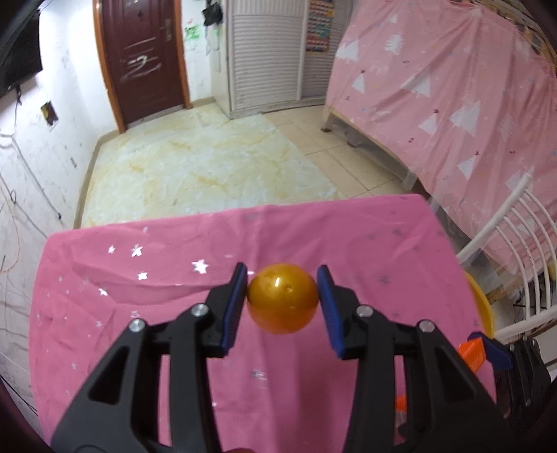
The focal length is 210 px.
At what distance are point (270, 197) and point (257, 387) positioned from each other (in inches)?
47.26

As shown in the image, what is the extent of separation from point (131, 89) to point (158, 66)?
37.5 centimetres

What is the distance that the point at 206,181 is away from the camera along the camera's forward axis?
4.434 feet

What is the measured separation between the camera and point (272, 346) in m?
0.150

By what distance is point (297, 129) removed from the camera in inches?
71.44

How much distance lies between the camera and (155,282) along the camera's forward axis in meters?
0.172

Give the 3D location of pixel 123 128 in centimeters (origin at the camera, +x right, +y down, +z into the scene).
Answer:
(-176.7, -102.4, 175.0)

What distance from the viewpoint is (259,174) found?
1413mm

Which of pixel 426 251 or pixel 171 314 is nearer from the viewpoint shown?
pixel 171 314

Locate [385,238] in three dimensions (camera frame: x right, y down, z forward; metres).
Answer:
(0.116, 0.020, 0.220)

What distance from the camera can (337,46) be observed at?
1.743 metres

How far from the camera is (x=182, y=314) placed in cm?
7.3

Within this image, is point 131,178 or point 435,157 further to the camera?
point 131,178

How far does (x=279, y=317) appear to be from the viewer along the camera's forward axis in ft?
0.330

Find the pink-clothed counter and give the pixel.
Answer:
(173, 314)

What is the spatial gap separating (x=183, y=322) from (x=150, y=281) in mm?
137

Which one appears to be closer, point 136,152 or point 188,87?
point 136,152

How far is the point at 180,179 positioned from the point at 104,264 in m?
1.325
